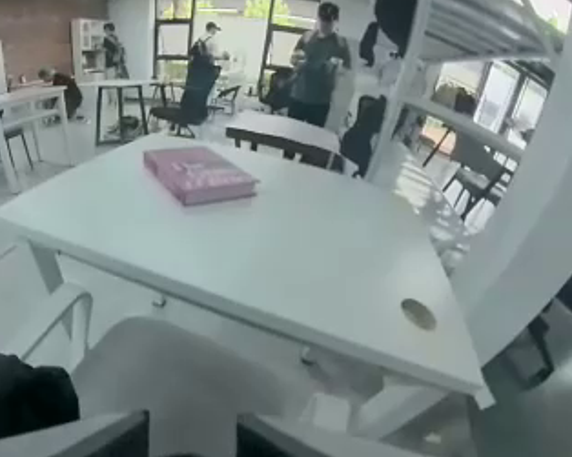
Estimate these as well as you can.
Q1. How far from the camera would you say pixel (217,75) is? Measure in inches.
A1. It's roughly 114.6 in from the lens.

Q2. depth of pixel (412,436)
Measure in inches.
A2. It's about 33.8 in away.

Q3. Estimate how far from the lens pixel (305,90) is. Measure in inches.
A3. That's 104.2 in.

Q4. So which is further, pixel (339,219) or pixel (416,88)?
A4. That's pixel (416,88).

